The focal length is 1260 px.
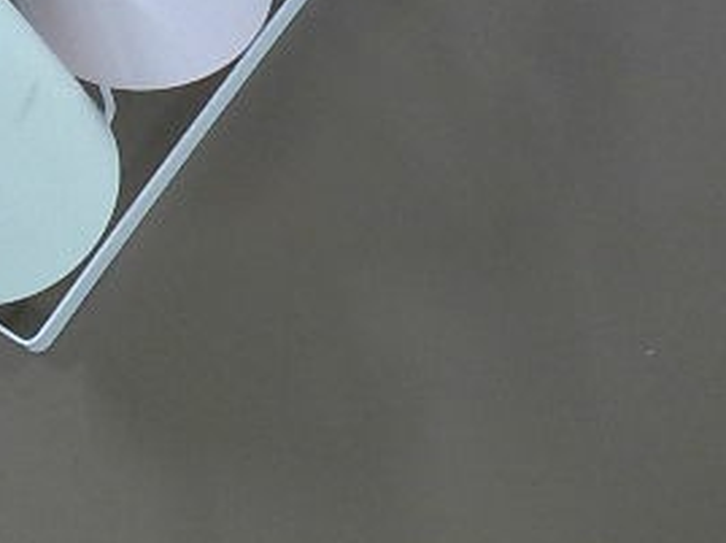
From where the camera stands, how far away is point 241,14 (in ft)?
1.220

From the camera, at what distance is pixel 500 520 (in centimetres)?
42.8

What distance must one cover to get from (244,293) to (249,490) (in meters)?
0.070

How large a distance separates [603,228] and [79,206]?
196 mm

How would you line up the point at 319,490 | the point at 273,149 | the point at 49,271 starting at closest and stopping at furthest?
the point at 49,271, the point at 319,490, the point at 273,149

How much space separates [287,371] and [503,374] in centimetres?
7.6

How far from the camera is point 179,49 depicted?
365 mm

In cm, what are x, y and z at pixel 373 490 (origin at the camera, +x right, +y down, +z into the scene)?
(0.4, 7.6, 43.1)

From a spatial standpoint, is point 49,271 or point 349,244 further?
point 349,244

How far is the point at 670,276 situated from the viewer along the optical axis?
0.452 metres

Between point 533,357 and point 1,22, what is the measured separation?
8.61 inches

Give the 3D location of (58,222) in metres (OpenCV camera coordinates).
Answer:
(-0.082, -0.013, 0.345)

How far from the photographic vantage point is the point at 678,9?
1.571ft

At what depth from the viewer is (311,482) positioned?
16.98 inches

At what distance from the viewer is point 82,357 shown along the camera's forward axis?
44.2 cm

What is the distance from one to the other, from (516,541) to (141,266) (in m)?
0.164

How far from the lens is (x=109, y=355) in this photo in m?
0.442

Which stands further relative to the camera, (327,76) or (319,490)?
(327,76)

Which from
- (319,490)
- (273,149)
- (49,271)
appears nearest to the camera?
(49,271)

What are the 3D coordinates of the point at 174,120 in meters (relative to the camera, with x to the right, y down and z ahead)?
(-0.068, -0.054, 0.465)

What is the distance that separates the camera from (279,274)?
451 mm

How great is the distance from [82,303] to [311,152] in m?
0.098
